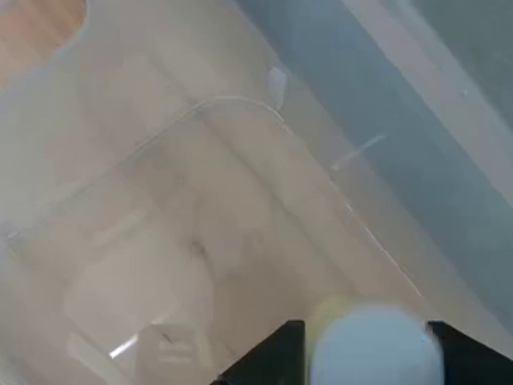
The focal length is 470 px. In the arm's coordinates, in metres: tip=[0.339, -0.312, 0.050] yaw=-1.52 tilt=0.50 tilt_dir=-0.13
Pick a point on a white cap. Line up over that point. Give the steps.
White cap: pixel (371, 374)
Spot straight below the gripper: (371, 336)
Error right in the image ≈ -0.004 m
Error up in the image ≈ -0.007 m
Image right, in the arm's axes = (cos(yaw), sin(yaw)) = (cos(-1.52), sin(-1.52)) = (0.051, -0.999)
Image up, in the arm's axes = (-sin(yaw), cos(yaw)) = (0.999, 0.051)
Move = error right · image right + error up · image up = -0.004 · (0.051, -0.999) + (-0.007) · (0.999, 0.051) = (-0.007, 0.004) m
Goal = tip + move = (0.339, -0.312) + (-0.007, 0.004) = (0.332, -0.308) m
Length of the move = √((-0.007)² + 0.004²) = 0.008 m
Lined up to begin with (within 0.02 m)? 0.008 < 0.02, so yes
